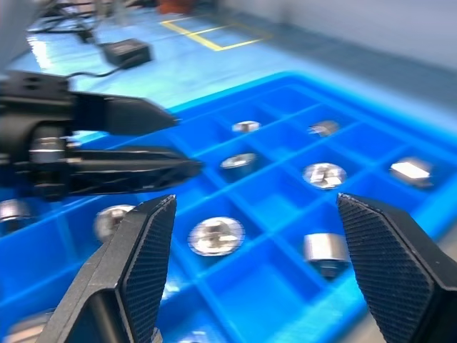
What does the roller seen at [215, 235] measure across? It's about 4.0 cm across.
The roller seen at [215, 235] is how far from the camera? The camera is 19.7 cm from the roller seen at [215, 235].
